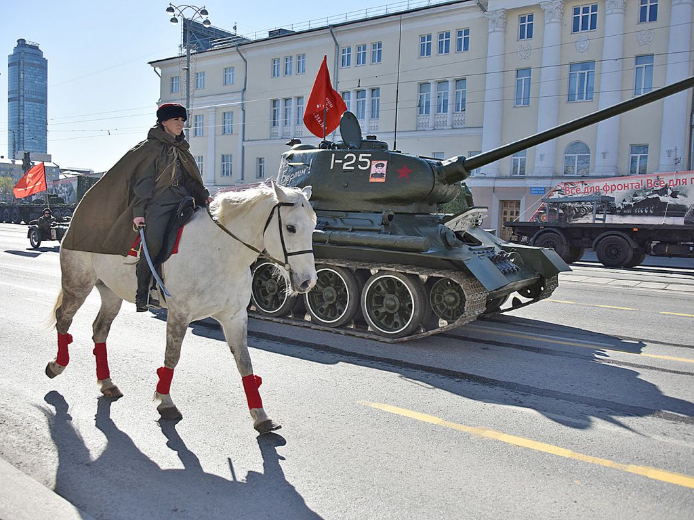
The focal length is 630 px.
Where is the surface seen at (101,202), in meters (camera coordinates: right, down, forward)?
(-2.11, -0.50, 5.36)

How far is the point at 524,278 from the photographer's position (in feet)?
30.5

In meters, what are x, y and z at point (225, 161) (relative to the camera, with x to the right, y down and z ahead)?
(-9.10, -7.37, 46.78)

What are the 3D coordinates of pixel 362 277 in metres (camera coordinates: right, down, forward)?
(0.23, 0.26, 9.04)

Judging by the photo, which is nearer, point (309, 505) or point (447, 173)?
point (309, 505)

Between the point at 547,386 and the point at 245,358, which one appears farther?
the point at 547,386

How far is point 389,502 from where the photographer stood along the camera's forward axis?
378 cm

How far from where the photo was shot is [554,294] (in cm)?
1310

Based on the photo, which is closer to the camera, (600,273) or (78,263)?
(78,263)

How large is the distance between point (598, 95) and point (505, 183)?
6.10 m

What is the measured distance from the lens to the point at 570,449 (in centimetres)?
471

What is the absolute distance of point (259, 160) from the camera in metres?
44.4

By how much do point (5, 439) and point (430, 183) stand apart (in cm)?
669

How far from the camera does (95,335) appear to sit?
560 cm

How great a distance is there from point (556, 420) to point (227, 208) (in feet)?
10.7

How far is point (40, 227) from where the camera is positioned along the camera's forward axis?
841 inches

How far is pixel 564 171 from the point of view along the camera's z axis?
3182 centimetres

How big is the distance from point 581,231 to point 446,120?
15270 millimetres

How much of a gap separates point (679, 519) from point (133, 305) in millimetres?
8628

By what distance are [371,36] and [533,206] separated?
14.6 metres

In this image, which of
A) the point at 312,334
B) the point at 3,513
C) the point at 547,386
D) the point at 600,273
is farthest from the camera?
the point at 600,273

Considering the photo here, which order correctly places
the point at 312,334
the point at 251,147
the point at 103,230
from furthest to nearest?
the point at 251,147
the point at 312,334
the point at 103,230

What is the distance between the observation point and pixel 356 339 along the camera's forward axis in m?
8.45
